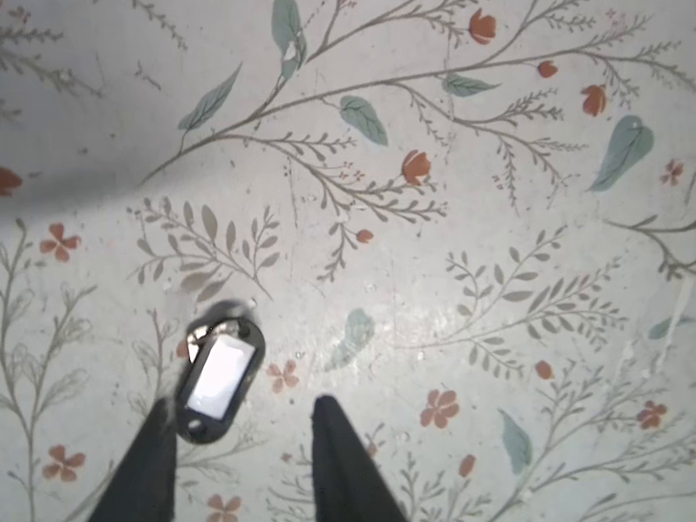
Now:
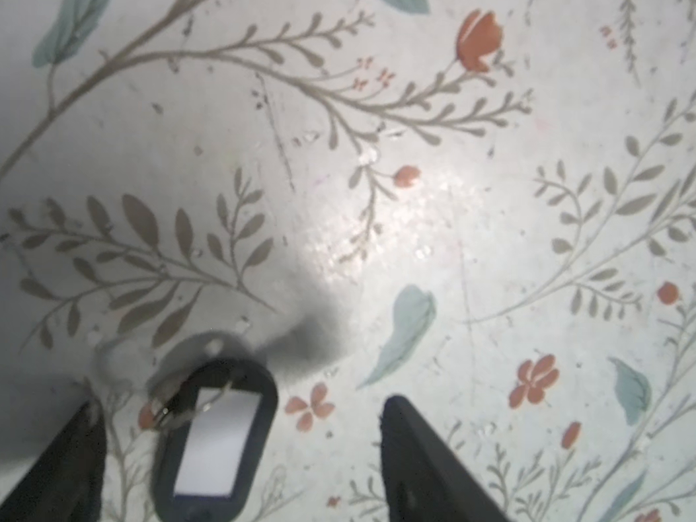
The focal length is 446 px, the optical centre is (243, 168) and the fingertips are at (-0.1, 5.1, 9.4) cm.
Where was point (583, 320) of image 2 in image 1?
[478, 371]
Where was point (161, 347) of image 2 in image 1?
[202, 303]
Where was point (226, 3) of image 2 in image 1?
[278, 118]
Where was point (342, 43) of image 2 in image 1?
[336, 151]
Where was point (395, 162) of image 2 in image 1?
[358, 226]
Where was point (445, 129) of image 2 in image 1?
[391, 213]
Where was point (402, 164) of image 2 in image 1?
[363, 228]
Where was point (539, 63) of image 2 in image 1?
[452, 188]
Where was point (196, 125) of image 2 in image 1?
[250, 177]
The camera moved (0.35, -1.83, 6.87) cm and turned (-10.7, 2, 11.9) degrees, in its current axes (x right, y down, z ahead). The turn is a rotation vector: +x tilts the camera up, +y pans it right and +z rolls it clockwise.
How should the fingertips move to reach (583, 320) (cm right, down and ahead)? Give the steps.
Same point in image 1: (478, 371)
Lens distortion: small
Without the rotation = (478, 371) rotated by (10.7, -2, -11.9) degrees = (472, 229)
Shift in x = 472 − 583 = -111 px
Pixels from centre = 472 − 243 = 229 px
Depth = (focal length × move right − pixels from centre × move ahead) / shift = (446 × 0.35 − 229 × 6.87) / (-111) = (156.1 − 1573.23) / (-111) = -1417.13 / (-111) = 12.8 cm
Right of the camera ≈ 9.8 cm
Down from the camera ≈ 4.0 cm
Offset = (right, down, depth) − fingertips = (9.8, 4.0, 12.8) − (-0.1, 5.1, 9.4) = (9.9, -1.1, 3.4) cm
Would closing now pinch that exact spot? no
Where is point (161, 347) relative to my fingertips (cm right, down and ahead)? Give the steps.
Same point in image 1: (202, 303)
Lens distortion: small
Without the rotation = (202, 303) rotated by (10.7, -2, -11.9) degrees = (208, 224)
Shift in y = 224 − 347 = -123 px
Pixels from centre = 224 − 168 = 56 px
Depth = (focal length × move down − pixels from centre × move ahead) / shift = (446 × (-1.83) − 56 × 6.87) / (-123) = (-816.18 − 384.72) / (-123) = -1200.9 / (-123) = 9.8 cm
Right of the camera ≈ -1.8 cm
Down from the camera ≈ 3.6 cm
Offset = (right, down, depth) − fingertips = (-1.8, 3.6, 9.8) − (-0.1, 5.1, 9.4) = (-1.7, -1.5, 0.4) cm
Would closing now pinch that exact spot? maybe
